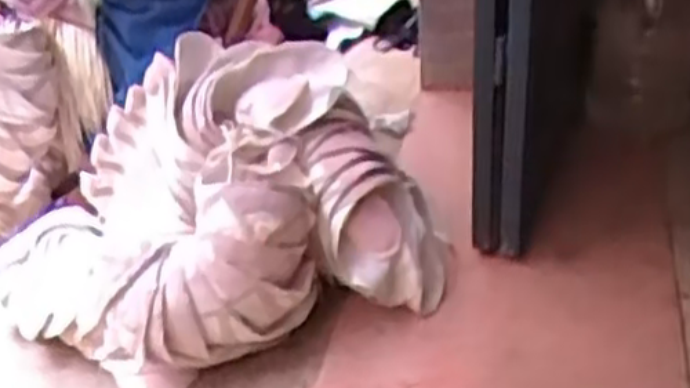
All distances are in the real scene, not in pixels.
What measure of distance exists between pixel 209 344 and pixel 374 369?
24.1cm

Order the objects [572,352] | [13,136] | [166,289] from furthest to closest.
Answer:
1. [13,136]
2. [572,352]
3. [166,289]

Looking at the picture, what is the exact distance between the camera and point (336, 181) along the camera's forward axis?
144.4 centimetres

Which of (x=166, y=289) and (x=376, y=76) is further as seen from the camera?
(x=376, y=76)

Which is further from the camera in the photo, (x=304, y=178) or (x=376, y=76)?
(x=376, y=76)

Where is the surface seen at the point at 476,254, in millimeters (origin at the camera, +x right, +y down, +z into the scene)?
(219, 101, 1595)

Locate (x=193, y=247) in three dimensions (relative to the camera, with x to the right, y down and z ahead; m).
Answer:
(-0.220, 0.079, 1.402)

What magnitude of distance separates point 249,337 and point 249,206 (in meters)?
0.201

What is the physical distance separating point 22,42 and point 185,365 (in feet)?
2.214

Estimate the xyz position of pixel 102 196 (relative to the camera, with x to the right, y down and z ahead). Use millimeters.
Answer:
(-385, 4, 1525)

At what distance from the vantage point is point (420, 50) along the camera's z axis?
96.57 inches

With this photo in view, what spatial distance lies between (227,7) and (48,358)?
28.78 inches

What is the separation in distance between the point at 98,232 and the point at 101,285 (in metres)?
0.197

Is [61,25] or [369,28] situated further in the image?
[369,28]

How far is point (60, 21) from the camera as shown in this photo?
1742mm

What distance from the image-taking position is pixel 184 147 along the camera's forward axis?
4.793 ft

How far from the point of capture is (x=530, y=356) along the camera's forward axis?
1464 mm

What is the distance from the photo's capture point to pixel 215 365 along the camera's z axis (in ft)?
4.647

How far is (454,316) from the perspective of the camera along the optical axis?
1523mm

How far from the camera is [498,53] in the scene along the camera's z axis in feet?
4.810

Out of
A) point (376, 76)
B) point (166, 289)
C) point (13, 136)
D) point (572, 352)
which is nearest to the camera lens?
point (166, 289)

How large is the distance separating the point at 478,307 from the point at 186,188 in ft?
1.640

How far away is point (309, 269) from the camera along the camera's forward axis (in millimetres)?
1461
